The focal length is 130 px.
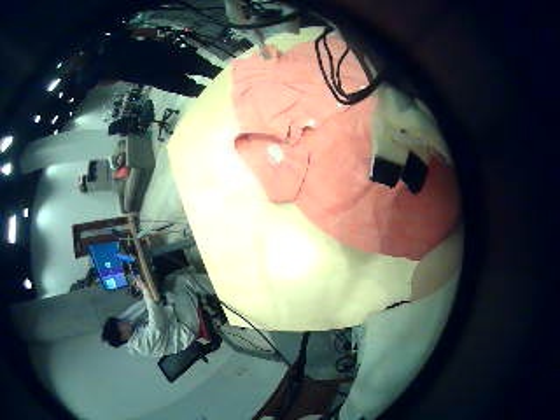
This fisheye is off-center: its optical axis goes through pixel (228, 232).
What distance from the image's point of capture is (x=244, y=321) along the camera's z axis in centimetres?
35.9

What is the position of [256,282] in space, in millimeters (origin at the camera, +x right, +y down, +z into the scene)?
(67, 123, 308)

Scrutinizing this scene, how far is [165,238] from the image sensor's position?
241.5 cm

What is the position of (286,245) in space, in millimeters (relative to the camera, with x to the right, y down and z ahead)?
(113, 26, 246)

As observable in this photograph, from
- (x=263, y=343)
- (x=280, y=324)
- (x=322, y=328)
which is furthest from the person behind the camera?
(x=263, y=343)

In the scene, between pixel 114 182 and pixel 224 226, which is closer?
pixel 224 226

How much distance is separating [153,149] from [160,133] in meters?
0.744

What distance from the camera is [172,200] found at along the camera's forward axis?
2.054 meters

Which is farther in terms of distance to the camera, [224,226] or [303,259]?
[224,226]

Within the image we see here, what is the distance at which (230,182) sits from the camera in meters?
0.307

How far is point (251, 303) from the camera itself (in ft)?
1.081

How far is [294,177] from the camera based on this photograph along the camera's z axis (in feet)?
0.645

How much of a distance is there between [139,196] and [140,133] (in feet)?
5.956

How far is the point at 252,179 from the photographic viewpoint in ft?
0.873

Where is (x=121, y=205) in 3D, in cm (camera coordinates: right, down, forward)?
(-341.0, -86.8, 337.9)

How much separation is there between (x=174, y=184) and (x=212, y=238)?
6.335 feet

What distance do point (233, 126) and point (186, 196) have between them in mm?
271

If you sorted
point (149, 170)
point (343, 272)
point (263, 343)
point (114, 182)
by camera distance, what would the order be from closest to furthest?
point (343, 272), point (263, 343), point (149, 170), point (114, 182)

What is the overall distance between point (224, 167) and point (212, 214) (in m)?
0.132

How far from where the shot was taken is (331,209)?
0.525ft

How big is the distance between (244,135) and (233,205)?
0.158m

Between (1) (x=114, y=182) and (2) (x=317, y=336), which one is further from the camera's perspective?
(1) (x=114, y=182)

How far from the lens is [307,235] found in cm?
21.7
